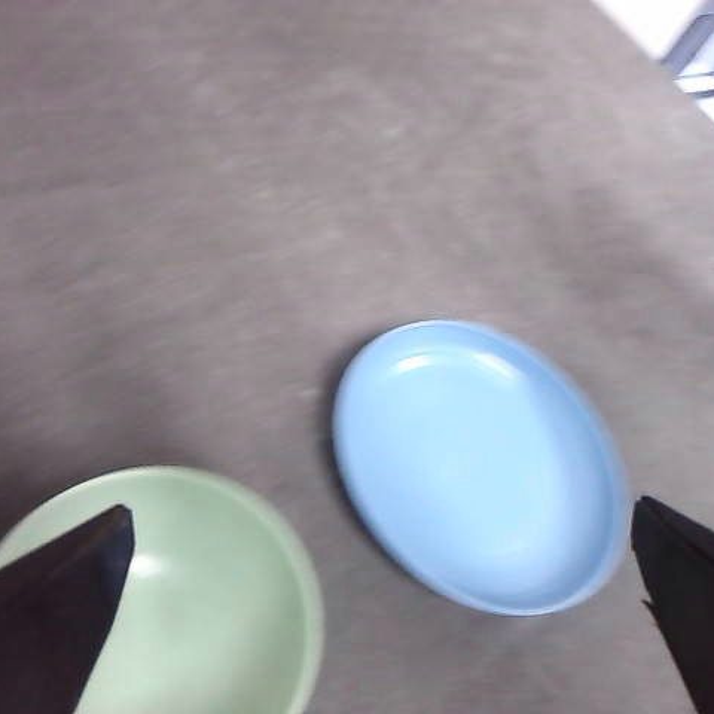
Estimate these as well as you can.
**If the green bowl at column 217, row 625 gets towed away from the middle of the image, which side goes last, right or left? Return JSON.**
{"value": "right"}

**For the longest reach from an image edge to the green bowl at column 217, row 625, should the arm enter from the left or right edge? Return JSON.**
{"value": "right"}

